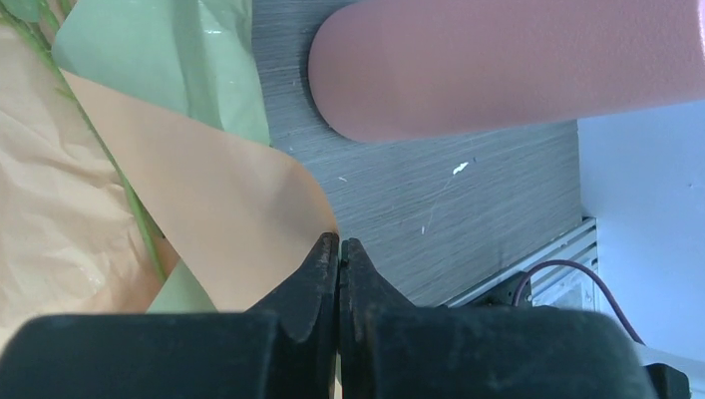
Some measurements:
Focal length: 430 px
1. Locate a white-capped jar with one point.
This photo doesn't show any white-capped jar.
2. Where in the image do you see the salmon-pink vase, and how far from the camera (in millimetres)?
column 520, row 38, 218 mm
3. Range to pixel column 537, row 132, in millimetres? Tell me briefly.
Its depth is about 597 mm.
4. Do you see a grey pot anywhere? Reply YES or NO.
NO
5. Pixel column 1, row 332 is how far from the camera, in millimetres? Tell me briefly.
Close to 257 mm.
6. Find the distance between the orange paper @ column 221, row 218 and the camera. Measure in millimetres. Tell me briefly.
It's 174 mm away.
